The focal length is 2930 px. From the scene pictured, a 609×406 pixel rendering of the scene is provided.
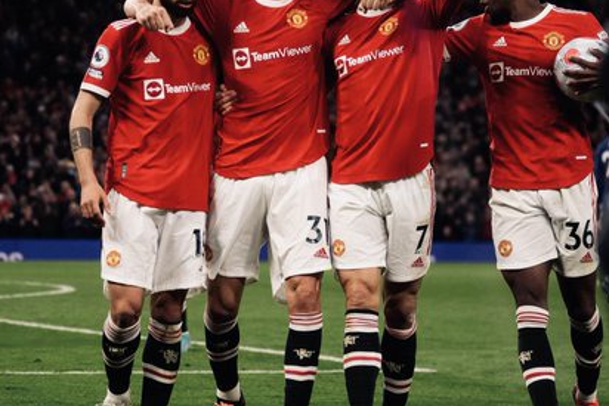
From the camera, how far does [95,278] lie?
42930 mm

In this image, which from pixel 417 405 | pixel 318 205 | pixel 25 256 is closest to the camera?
pixel 318 205

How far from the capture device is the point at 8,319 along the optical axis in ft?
94.0

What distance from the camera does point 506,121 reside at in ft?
46.4

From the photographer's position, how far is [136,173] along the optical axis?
45.4ft

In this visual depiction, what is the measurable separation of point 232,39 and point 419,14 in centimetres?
92

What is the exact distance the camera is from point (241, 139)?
13933mm

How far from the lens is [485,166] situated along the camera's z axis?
6128 centimetres

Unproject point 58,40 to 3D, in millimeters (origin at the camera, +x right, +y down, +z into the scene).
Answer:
(-5551, -3667, 66034)

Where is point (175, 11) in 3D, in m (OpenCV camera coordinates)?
(-0.62, -0.92, 14.02)

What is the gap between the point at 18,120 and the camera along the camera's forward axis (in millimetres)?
59433

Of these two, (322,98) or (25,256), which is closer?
(322,98)

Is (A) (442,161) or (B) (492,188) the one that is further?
(A) (442,161)

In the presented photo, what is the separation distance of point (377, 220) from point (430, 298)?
22.5 metres

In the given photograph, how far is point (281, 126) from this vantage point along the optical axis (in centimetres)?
1383

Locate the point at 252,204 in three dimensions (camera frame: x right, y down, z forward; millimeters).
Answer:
(-248, 7, 13859)

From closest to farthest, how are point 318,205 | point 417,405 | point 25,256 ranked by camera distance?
point 318,205
point 417,405
point 25,256

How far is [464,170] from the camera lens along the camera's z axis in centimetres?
5900

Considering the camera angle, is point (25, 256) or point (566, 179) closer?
point (566, 179)

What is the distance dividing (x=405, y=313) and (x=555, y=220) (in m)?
0.84

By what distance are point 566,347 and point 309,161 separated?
10723 mm

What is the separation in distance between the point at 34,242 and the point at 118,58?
4101 cm

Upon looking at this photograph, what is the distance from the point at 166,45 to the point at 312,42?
701 millimetres
